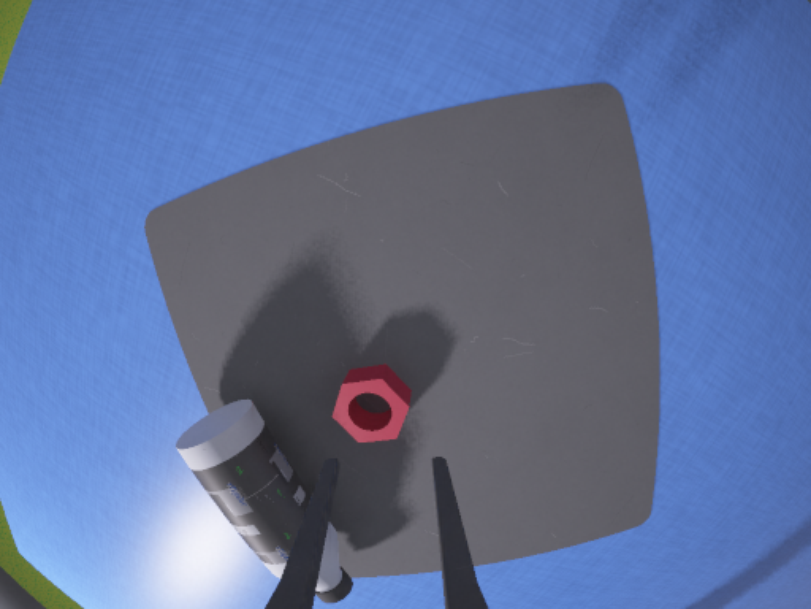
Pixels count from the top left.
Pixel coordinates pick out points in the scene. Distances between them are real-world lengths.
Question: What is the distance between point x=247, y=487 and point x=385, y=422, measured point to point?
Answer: About 3.5 inches

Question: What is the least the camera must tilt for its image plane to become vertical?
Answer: About 75 degrees

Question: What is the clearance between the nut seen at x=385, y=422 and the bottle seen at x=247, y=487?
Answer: About 1.7 inches

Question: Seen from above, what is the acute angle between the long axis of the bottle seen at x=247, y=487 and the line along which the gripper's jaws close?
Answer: About 68 degrees

